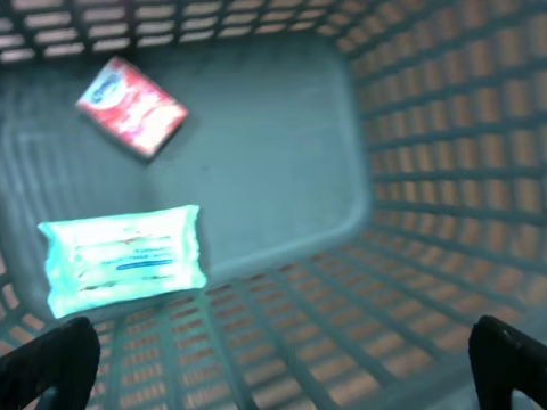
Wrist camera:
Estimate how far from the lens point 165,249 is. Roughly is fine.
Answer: 35 cm.
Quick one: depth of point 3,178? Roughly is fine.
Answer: 32 cm.
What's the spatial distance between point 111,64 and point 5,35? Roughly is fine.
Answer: 8 cm.
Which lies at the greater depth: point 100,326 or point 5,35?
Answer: Point 100,326.
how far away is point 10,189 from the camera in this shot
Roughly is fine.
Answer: 32 cm.
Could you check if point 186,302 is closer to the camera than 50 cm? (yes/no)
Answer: Yes.
